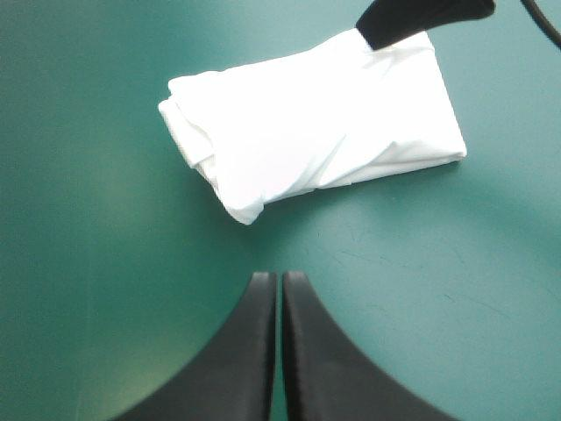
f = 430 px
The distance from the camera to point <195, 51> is 49.6 centimeters.
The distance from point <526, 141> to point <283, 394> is 31.1 centimeters.
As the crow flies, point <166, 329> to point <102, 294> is 7.3 centimeters.
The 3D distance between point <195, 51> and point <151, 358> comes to 32.7 centimeters.
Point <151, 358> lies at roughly 38.3 centimeters from the camera.
